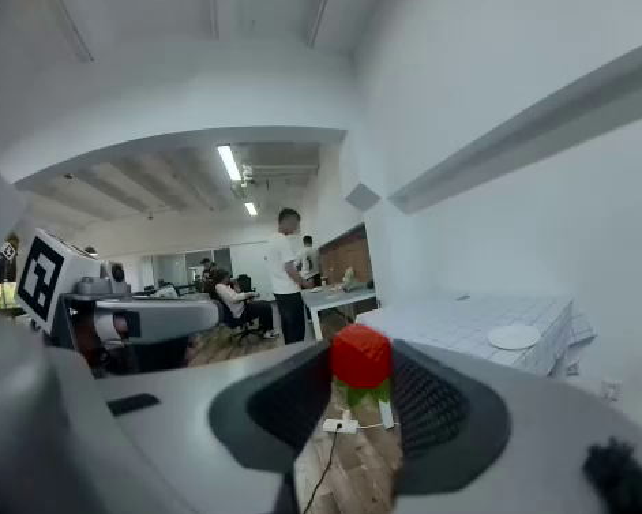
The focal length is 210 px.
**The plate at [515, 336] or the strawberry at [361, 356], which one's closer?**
I'd say the strawberry.

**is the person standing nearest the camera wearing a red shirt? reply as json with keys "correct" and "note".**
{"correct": false, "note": "the shirt is white, not red"}

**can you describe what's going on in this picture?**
a gripper is holding a red and green object that looks like a strawberry in a white-walled room with a wooden floor. there's a table with a grid-patterned top and a white plate on the right. in the background a few people are standing or sitting around desks.

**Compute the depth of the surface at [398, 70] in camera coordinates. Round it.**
Depth: 1.0 meters.

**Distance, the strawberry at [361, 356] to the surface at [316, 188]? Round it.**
Roughly 4.1 meters.

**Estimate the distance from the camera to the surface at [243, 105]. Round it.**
Somewhere near 1.4 meters.

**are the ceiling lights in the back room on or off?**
they're on

